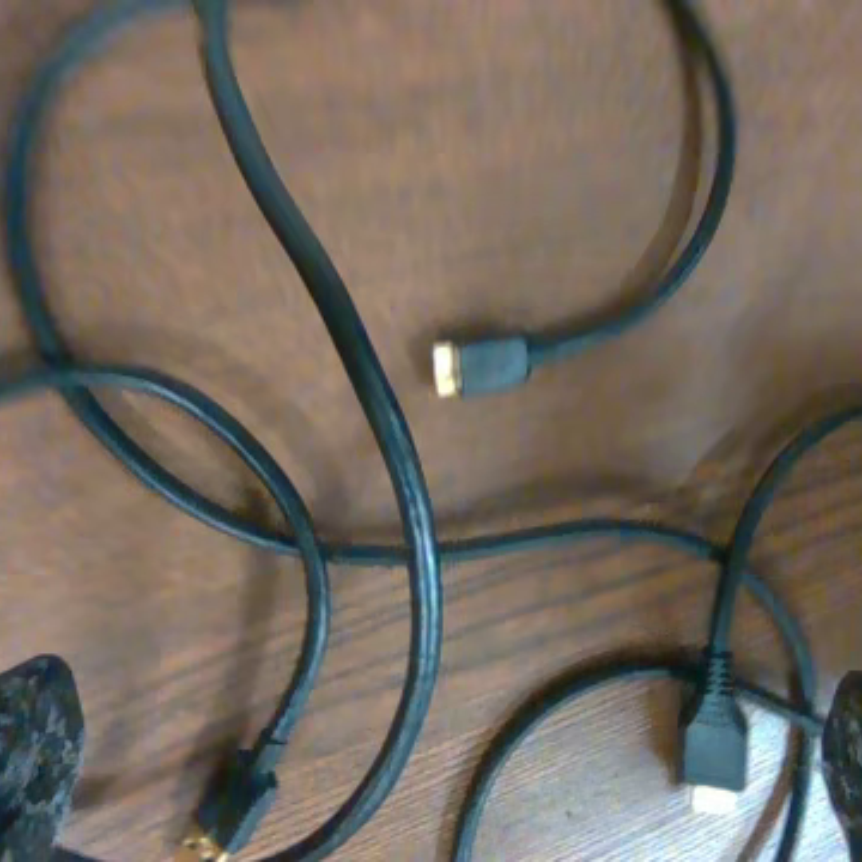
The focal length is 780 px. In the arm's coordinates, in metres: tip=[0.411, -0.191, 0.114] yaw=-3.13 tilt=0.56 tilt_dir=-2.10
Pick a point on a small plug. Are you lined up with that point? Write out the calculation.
Small plug: pixel (714, 726)
Where the gripper would land: (330, 567)
Offset right in the picture ~ 0.116 m
Offset up in the picture ~ -0.051 m
Picture right, in the arm's axes = (cos(yaw), sin(yaw)) = (cos(-3.13), sin(-3.13)) = (-1.000, -0.012)
Picture up, in the arm's axes = (-sin(yaw), cos(yaw)) = (0.012, -1.000)
Move = offset right * picture right + offset up * picture up = 0.116 * (-1.000, -0.012) + (-0.051) * (0.012, -1.000) = (-0.117, 0.050) m
New position = tip + move = (0.411, -0.191) + (-0.117, 0.050) = (0.294, -0.141) m
Distance to move = sqrt((-0.117)**2 + 0.050**2) = 0.127 m
Lined up (within 0.02 m)? 0.127 >= 0.02, so no
